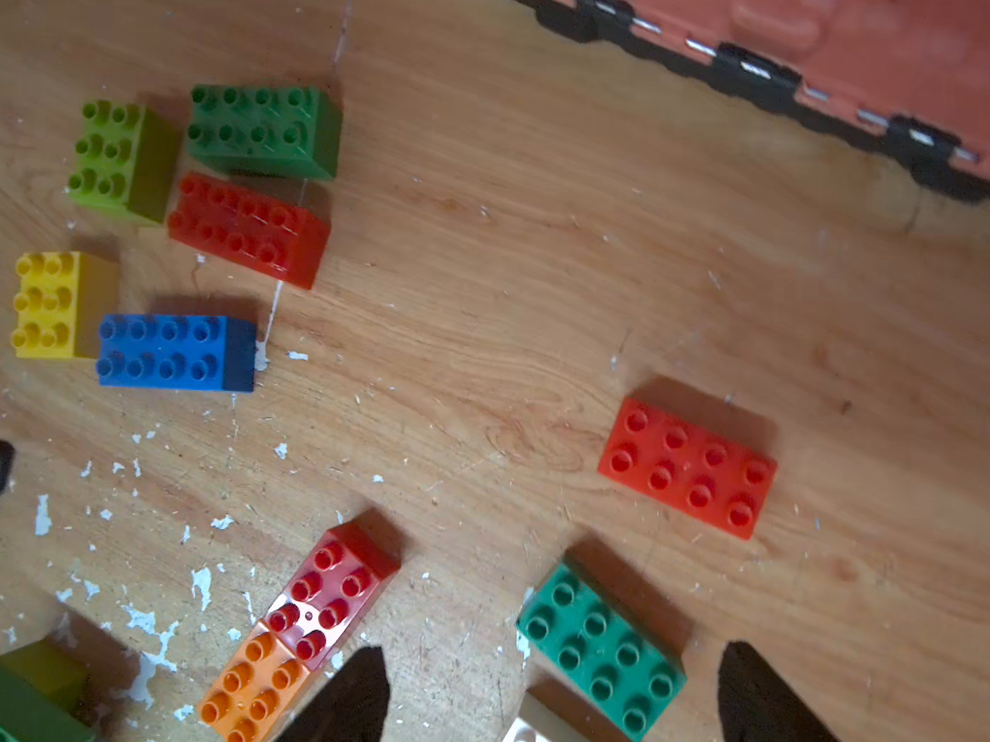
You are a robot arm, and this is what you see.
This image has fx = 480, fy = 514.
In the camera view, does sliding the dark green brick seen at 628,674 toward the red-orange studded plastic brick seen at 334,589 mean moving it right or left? Left.
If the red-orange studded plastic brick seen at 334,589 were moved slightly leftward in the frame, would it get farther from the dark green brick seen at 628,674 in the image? Yes.
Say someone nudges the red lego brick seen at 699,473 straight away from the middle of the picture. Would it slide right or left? Right.
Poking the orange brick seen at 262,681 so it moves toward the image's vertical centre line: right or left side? Left.
